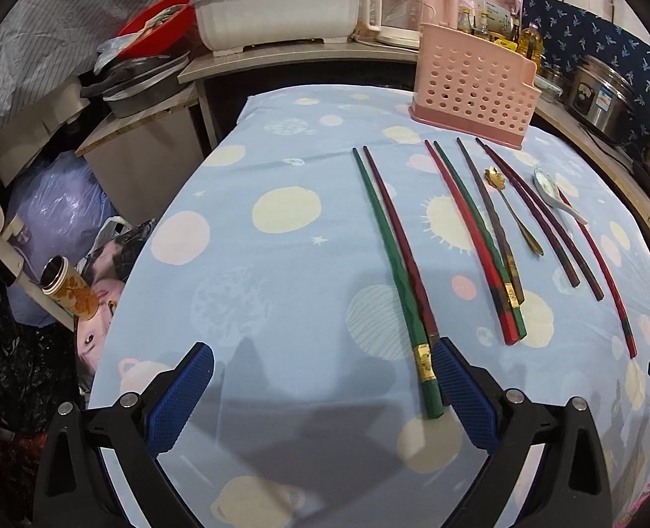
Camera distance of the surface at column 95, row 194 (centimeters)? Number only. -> 52.4
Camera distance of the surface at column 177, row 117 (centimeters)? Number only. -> 48.1
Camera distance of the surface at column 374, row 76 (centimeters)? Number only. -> 54.3
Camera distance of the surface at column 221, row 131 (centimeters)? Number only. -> 57.0
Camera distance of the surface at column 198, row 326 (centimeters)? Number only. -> 14.0
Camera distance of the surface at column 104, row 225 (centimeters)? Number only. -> 53.6
